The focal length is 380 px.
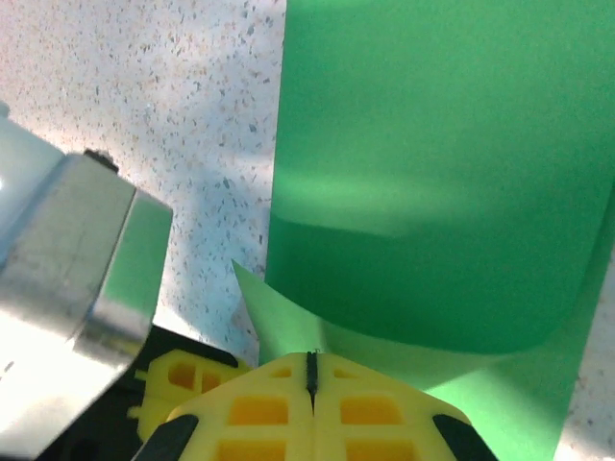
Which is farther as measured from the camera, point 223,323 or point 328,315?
point 223,323

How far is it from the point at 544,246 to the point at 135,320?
8.5cm

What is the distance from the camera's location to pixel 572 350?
0.271 ft

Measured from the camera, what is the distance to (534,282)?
0.085 meters

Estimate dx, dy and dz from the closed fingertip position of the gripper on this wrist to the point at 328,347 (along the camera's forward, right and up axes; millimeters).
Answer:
(34, 5, -3)

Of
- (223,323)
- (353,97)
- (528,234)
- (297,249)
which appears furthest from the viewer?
(223,323)

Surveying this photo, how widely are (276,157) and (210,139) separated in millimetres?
41

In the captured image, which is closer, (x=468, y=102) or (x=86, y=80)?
(x=468, y=102)

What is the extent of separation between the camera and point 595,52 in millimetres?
75

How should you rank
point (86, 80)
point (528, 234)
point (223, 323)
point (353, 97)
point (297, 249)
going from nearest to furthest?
point (528, 234), point (353, 97), point (297, 249), point (223, 323), point (86, 80)

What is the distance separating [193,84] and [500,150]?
5.14 inches

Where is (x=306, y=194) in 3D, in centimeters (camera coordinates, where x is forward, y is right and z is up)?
(12.7, -0.1, 1.3)

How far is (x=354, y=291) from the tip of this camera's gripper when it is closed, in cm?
3.3

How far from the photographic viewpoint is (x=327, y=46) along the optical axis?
0.378ft

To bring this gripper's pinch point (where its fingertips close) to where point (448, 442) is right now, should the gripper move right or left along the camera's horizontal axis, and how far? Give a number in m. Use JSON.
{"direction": "right", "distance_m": 0.019}

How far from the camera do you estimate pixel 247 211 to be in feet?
0.491

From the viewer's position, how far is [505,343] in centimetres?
9.0

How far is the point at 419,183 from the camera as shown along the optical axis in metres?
0.101

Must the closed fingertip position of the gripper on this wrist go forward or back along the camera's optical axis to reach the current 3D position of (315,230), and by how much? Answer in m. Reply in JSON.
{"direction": "forward", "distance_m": 0.033}

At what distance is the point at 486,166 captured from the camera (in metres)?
0.090

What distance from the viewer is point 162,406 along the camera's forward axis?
0.360 ft

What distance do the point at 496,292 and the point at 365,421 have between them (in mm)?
45

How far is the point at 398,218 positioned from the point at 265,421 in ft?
0.205

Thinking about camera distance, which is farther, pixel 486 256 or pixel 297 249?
pixel 297 249

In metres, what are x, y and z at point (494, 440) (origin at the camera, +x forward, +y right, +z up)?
(0.095, 0.047, -0.052)

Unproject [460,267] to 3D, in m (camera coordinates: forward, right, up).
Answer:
(0.096, 0.039, -0.008)

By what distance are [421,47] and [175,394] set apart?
0.122 m
